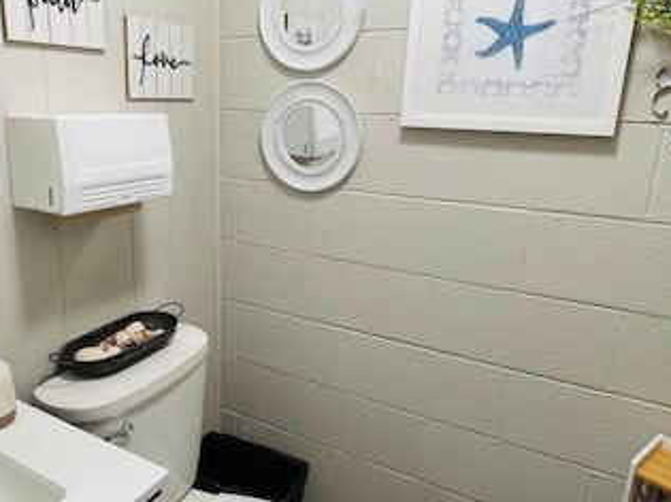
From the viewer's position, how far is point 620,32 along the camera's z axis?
3.91 ft

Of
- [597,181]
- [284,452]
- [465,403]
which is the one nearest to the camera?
[597,181]

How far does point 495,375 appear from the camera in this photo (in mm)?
1461

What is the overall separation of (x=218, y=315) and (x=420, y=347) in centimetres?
65

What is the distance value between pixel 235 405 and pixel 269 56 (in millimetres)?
1101

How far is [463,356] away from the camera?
4.86ft

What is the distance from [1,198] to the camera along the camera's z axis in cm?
104

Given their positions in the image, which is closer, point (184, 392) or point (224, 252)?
point (184, 392)

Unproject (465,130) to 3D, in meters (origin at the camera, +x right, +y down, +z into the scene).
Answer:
(0.28, -0.28, 1.35)

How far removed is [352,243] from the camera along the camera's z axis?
5.03 feet

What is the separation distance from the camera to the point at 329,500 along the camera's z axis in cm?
177

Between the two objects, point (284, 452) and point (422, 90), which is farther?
point (284, 452)

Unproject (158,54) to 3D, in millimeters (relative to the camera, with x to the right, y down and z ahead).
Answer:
(-451, -494, 1357)

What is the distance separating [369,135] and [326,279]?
0.42 meters

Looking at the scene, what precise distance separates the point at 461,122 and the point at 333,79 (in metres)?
0.34

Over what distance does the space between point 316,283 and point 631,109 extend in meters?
0.84

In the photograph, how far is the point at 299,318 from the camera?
166cm

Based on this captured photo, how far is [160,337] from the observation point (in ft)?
4.24

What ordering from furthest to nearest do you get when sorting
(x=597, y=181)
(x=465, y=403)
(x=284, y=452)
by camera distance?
(x=284, y=452), (x=465, y=403), (x=597, y=181)

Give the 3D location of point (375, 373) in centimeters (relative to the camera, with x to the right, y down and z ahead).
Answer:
(10, 34, 160)

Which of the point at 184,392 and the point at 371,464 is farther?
the point at 371,464

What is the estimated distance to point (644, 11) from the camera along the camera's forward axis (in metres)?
1.15

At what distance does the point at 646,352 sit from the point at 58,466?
121cm
